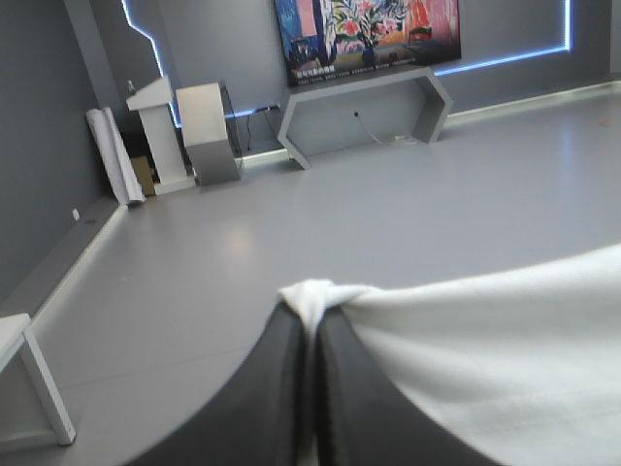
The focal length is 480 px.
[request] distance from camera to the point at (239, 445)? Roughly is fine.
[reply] 6 cm
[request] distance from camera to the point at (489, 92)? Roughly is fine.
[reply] 267 cm
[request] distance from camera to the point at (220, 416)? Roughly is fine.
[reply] 7 cm
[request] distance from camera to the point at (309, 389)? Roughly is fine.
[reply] 11 cm
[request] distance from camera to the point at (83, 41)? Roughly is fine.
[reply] 226 cm
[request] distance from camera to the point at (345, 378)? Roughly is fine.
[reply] 8 cm
